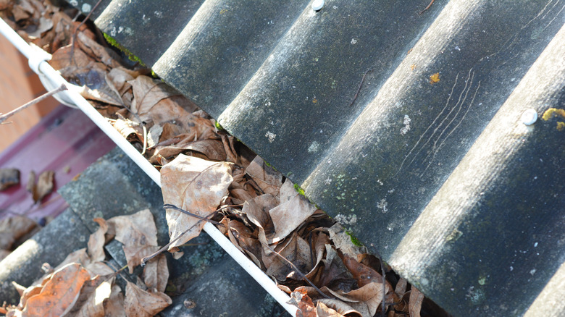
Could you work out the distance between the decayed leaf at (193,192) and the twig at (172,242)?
approx. 7.1 centimeters

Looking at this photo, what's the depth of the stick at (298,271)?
approx. 79.6 centimeters

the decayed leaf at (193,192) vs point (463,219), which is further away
the decayed leaf at (193,192)

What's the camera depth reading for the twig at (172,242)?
approx. 80.6 centimeters

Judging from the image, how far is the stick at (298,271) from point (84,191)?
approx. 38.9 centimeters

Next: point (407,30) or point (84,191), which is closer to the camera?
point (407,30)

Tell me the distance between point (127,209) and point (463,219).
approx. 51.6 centimeters

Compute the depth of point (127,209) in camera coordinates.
approx. 93.6 centimeters

